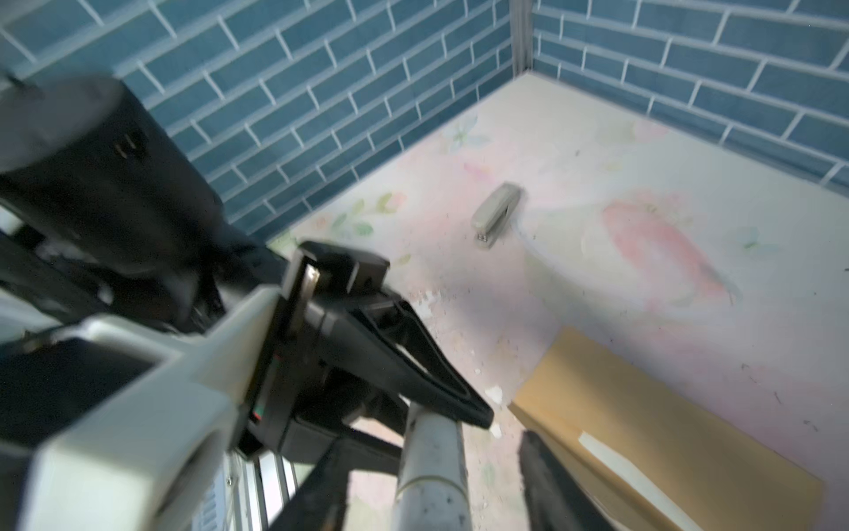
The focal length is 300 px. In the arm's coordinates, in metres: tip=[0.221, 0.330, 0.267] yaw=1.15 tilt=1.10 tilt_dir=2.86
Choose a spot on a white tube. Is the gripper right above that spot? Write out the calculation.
White tube: at (431, 494)
Where the gripper would land: (435, 453)
Error right in the picture ≈ 0.001 m
Error up in the picture ≈ -0.012 m
Picture right, in the arm's axes = (cos(yaw), sin(yaw)) = (cos(1.15), sin(1.15)) = (0.408, 0.913)
Picture up, in the arm's axes = (-sin(yaw), cos(yaw)) = (-0.913, 0.408)
Move = error right × picture right + error up × picture up = 0.001 × (0.408, 0.913) + (-0.012) × (-0.913, 0.408) = (0.011, -0.004) m
Target = tip + move = (0.221, 0.330) + (0.011, -0.004) = (0.232, 0.326) m
Distance to move = √(0.011² + (-0.004)²) = 0.012 m
Lined up (within 0.02 m)? 0.012 < 0.02, so yes
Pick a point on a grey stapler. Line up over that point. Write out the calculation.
Grey stapler: at (491, 218)
Where the gripper would land: (435, 453)
Error right in the picture ≈ 0.035 m
Error up in the picture ≈ 0.297 m
Picture right, in the arm's axes = (cos(yaw), sin(yaw)) = (cos(1.15), sin(1.15)) = (0.408, 0.913)
Picture up, in the arm's axes = (-sin(yaw), cos(yaw)) = (-0.913, 0.408)
Move = error right × picture right + error up × picture up = 0.035 × (0.408, 0.913) + 0.297 × (-0.913, 0.408) = (-0.257, 0.153) m
Target = tip + move = (0.221, 0.330) + (-0.257, 0.153) = (-0.036, 0.483) m
Distance to move = √((-0.257)² + 0.153²) = 0.299 m
Already lined up (within 0.02 m)? 0.299 ≥ 0.02, so no
